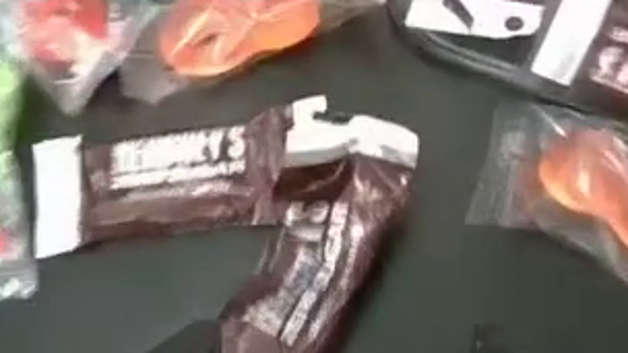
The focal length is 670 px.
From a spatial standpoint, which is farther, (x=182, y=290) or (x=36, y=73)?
(x=36, y=73)

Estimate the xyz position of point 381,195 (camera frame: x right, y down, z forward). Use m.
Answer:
(0.016, 0.005, 0.159)

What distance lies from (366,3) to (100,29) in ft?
0.239

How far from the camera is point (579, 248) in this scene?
0.153m

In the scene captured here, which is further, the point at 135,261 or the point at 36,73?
the point at 36,73

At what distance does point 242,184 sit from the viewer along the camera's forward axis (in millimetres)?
167

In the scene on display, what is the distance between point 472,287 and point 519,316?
1.2 centimetres

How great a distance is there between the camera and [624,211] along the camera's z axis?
149mm

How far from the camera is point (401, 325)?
15.2cm

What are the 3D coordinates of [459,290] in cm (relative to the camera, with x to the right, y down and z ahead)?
(3.3, 2.6, 15.3)

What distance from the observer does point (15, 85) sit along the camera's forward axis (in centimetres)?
19.1

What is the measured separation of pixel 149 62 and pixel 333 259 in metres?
0.076

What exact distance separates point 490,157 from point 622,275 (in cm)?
4.0

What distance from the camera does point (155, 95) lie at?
0.184m

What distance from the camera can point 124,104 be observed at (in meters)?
0.185

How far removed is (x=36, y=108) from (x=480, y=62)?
4.82 inches

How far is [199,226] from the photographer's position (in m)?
0.167

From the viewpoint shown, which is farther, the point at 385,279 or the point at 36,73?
the point at 36,73

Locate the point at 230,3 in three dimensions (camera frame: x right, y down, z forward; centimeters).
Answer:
(-2.3, -4.7, 18.6)

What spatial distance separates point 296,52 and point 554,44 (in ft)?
0.214

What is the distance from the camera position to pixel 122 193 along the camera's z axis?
0.563 ft
